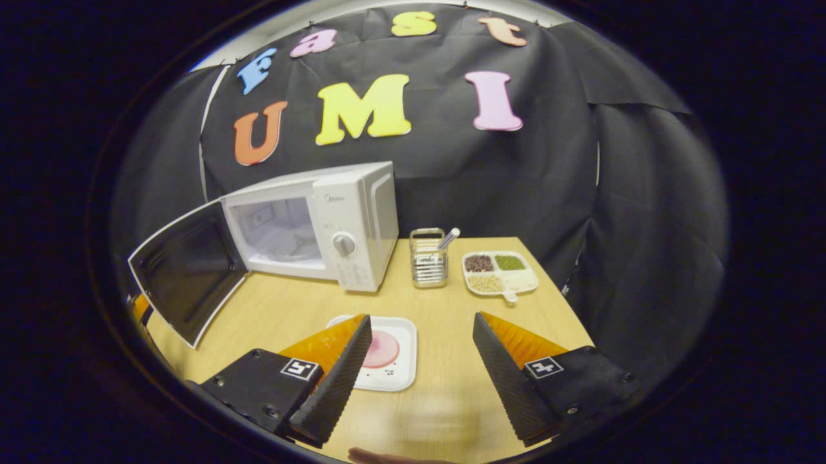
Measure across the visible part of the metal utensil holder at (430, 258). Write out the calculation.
Real span: about 7.8 cm
Edges: (410, 258), (447, 258)
Span in the image = 447 - 410 = 37 px
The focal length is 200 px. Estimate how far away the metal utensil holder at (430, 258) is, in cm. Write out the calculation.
Depth = focal length * real span / span in the image = 200 * 7.8 / 37 = 42.2 cm
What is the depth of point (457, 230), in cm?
35.2
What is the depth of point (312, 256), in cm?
46.5
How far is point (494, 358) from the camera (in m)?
0.091
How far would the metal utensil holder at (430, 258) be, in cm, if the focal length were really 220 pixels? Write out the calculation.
Depth = focal length * real span / span in the image = 220 * 7.8 / 37 = 46.4 cm
